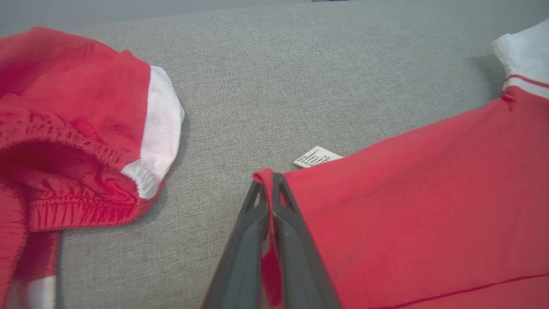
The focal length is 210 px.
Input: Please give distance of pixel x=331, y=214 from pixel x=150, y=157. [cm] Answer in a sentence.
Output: I get 12.3 centimetres.
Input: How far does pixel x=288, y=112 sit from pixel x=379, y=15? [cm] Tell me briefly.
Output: About 21.4 centimetres, straight-line.
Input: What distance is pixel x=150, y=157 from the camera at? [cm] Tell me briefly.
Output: 13.2 centimetres.
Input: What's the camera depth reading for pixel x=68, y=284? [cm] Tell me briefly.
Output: 11.4 centimetres or so.
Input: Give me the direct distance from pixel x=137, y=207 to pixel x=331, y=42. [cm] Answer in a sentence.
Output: It's about 23.2 centimetres.
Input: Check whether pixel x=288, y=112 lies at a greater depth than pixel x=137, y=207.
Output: yep
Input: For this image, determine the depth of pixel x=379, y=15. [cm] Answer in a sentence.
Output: It's about 26.4 centimetres away.
